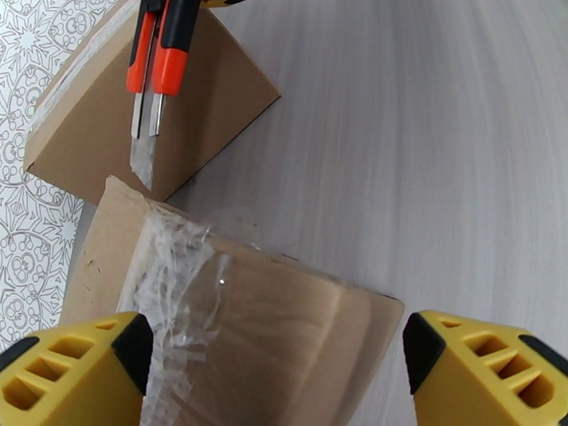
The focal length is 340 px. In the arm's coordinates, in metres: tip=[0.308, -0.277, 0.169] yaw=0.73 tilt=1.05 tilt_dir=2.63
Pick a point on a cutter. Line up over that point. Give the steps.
Cutter: pixel (153, 61)
Where the gripper would land: (382, 329)
Offset right in the picture ≈ -0.047 m
Offset up in the picture ≈ 0.108 m
Picture right, in the arm's axes = (cos(yaw), sin(yaw)) = (cos(0.73), sin(0.73)) = (0.745, 0.667)
Picture up, in the arm's axes = (-sin(yaw), cos(yaw)) = (-0.667, 0.745)
Move = offset right × picture right + offset up × picture up = -0.047 × (0.745, 0.667) + 0.108 × (-0.667, 0.745) = (-0.107, 0.049) m
Goal = tip + move = (0.308, -0.277) + (-0.107, 0.049) = (0.201, -0.228) m
Distance to move = √((-0.107)² + 0.049²) = 0.118 m
Lined up before moving (within 0.02 m)? 0.118 ≥ 0.02, so no
